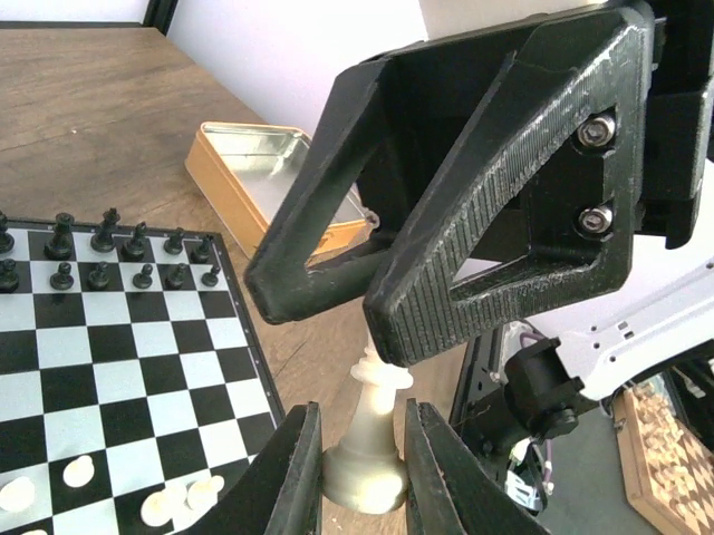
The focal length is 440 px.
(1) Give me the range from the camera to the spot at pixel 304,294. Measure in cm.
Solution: Around 10.3 cm
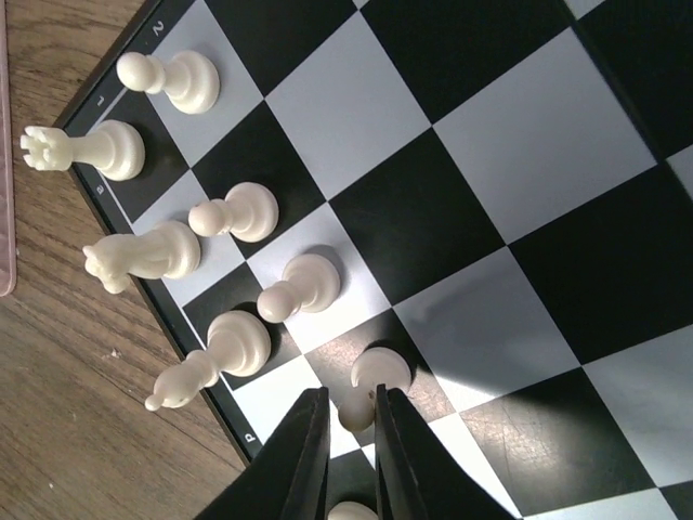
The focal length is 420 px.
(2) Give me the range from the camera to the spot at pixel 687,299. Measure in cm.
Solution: Around 8.3 cm
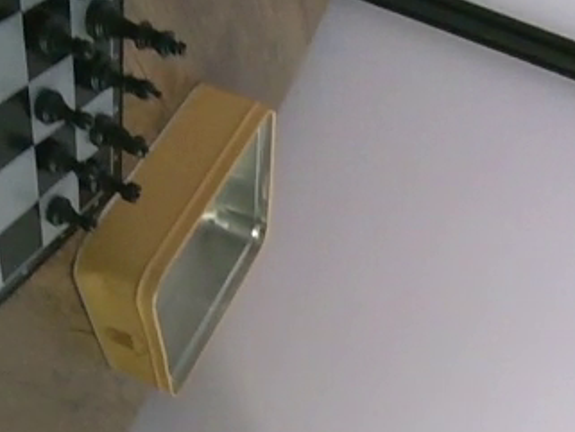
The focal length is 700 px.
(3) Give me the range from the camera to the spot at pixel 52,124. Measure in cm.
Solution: Around 33.5 cm
